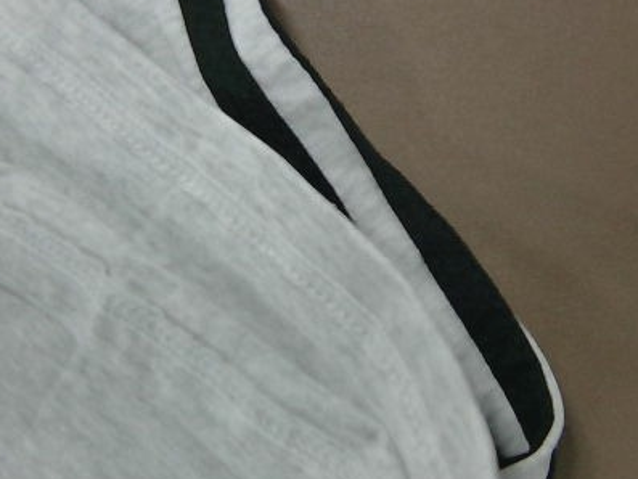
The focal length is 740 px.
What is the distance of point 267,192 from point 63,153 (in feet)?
0.180

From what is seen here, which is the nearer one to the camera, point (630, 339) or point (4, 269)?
point (630, 339)

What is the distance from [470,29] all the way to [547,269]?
6.2cm

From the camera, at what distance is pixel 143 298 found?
0.610ft

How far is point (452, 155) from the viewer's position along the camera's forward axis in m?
0.179

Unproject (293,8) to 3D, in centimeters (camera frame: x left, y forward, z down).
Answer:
(0.7, 18.9, -5.9)

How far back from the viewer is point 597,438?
0.555 ft

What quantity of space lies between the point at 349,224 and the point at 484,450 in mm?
60

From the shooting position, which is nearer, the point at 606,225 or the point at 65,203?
the point at 606,225

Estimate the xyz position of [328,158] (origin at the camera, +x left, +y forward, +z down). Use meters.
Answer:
(-0.002, 0.183, -0.020)

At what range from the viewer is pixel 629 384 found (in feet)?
0.553

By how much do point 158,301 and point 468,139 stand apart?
3.37 inches

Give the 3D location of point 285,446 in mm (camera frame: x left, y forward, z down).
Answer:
(8, 177, 48)

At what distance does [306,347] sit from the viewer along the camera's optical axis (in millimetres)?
179

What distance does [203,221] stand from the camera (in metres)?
0.185

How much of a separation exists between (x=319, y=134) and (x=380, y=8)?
0.036 metres

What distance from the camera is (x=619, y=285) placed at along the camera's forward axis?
0.559 ft

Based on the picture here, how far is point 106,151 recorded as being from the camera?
0.192m

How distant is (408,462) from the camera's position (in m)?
0.170

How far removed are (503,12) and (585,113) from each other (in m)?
0.032
